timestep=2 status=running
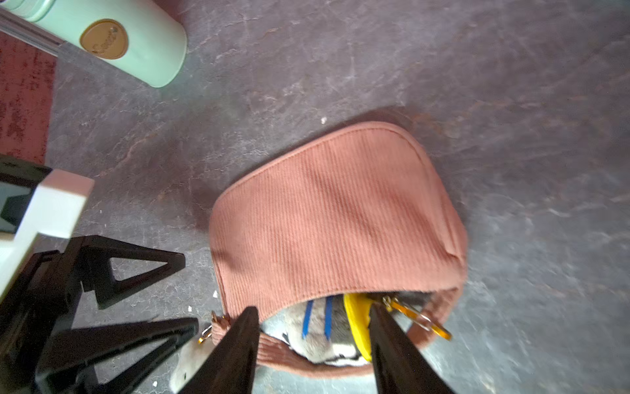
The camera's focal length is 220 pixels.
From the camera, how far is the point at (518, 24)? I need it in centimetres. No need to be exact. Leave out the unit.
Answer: 19
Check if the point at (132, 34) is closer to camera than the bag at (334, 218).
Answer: No.
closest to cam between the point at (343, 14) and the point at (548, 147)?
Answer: point at (548, 147)
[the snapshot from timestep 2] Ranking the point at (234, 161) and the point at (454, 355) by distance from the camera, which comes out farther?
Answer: point at (234, 161)
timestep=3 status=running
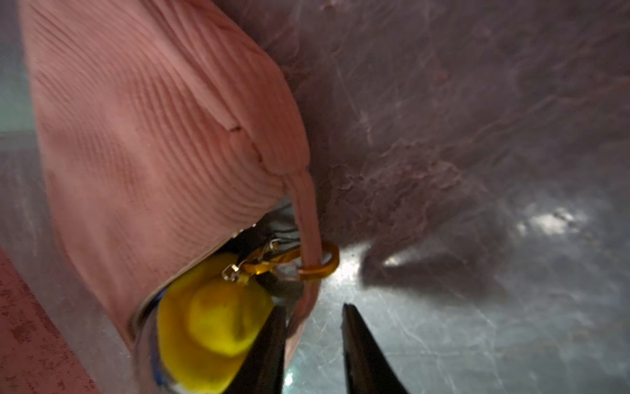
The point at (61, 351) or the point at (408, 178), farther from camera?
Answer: point at (61, 351)
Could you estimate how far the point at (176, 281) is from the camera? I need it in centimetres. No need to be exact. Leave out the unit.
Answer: 10
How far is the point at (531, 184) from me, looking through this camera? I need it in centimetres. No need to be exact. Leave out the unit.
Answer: 7
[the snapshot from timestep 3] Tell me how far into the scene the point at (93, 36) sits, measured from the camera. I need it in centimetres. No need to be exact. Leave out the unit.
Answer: 9
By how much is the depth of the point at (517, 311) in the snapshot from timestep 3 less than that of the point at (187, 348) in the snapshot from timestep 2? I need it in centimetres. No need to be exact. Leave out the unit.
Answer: 18
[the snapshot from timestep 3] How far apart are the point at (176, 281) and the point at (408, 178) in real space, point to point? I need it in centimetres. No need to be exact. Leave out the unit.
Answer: 11
